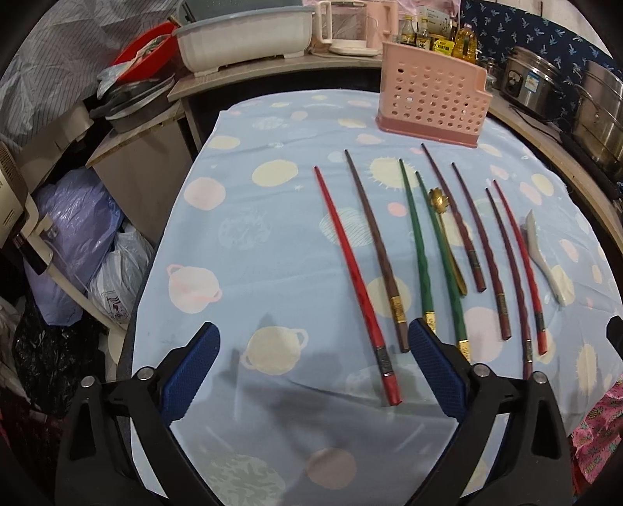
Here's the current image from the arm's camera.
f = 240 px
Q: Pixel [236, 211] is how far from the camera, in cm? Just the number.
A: 22.3
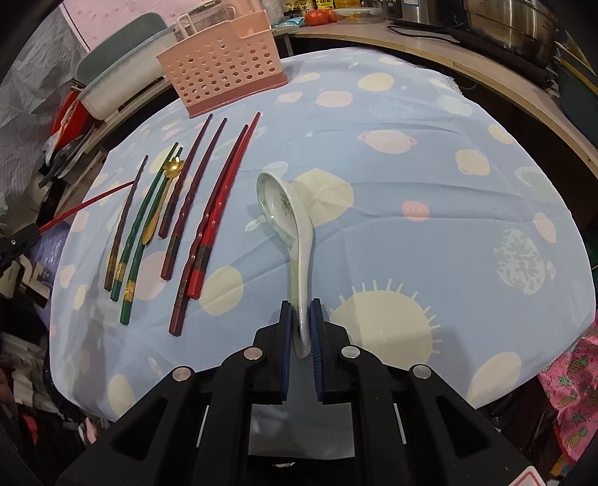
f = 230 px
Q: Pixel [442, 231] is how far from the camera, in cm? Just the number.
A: 13.1
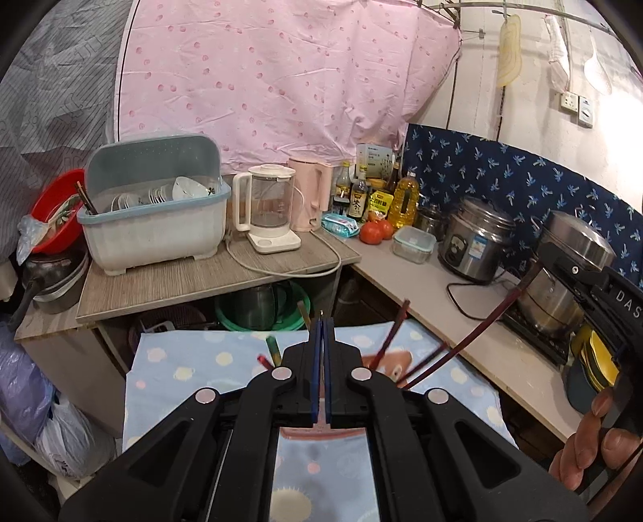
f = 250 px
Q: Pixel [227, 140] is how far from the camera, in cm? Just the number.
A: 70.4
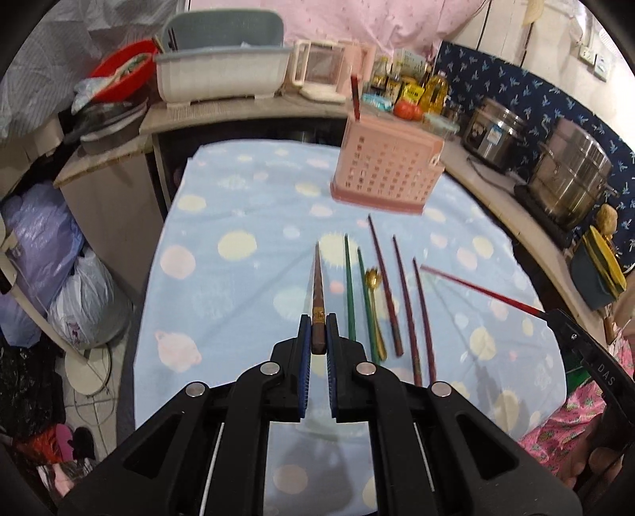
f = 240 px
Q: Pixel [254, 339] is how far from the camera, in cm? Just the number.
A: 23.3
